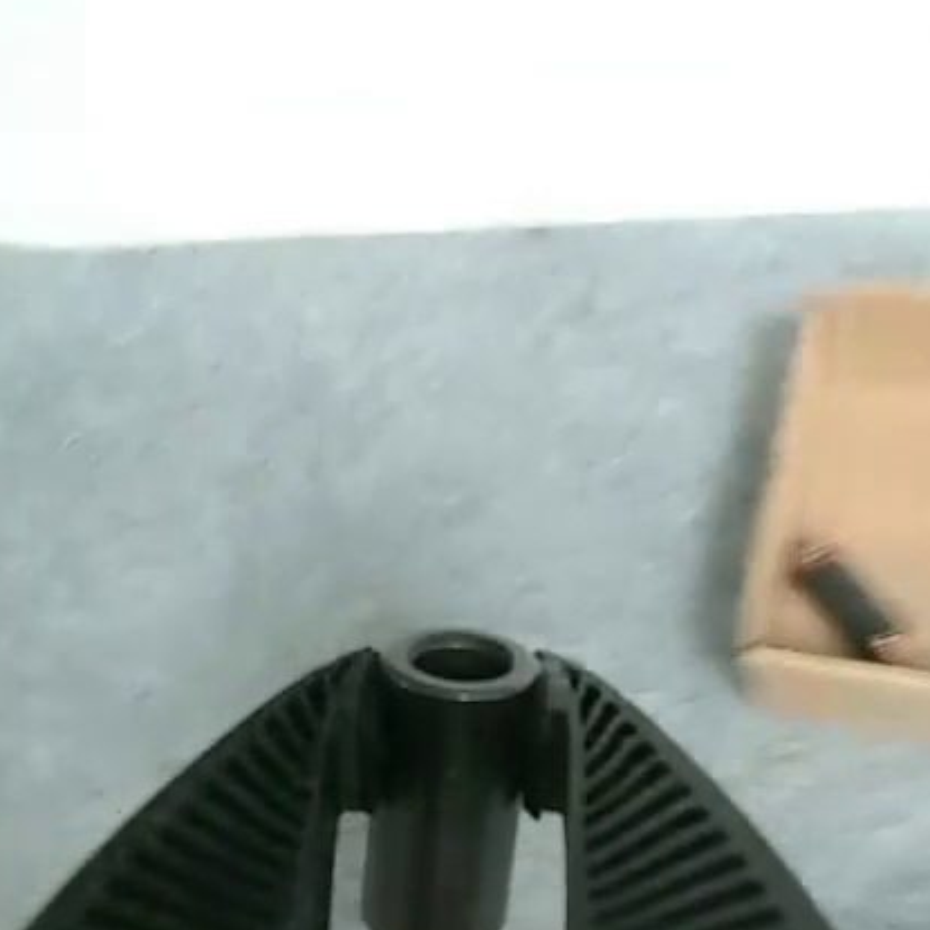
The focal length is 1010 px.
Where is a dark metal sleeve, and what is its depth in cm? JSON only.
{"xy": [458, 693], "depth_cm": 11.3}
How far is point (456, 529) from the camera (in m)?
0.439
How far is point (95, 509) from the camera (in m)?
0.527
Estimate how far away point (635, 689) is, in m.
0.371
